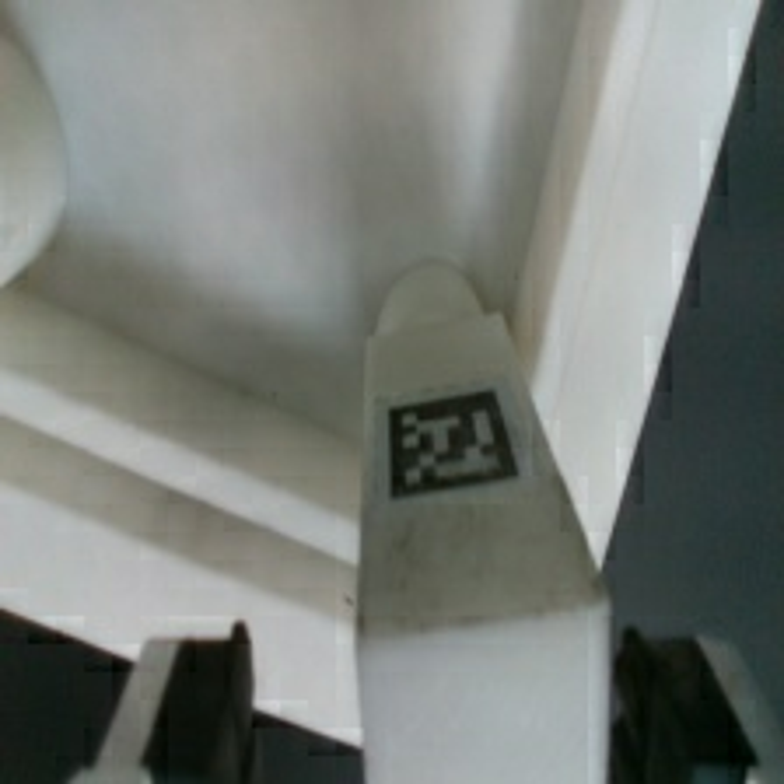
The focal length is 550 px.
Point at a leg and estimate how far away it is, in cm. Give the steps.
Location: (467, 526)
Edges: (362, 523), (579, 523)
Size in the image = 579 - 362 = 217 px
Actual size ~ 2.9 cm
Depth = focal length * actual size / size in the image = 550 * 2.9 / 217 = 7.4 cm
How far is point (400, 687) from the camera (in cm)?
6.3
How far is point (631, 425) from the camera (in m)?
0.13
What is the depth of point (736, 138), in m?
0.14
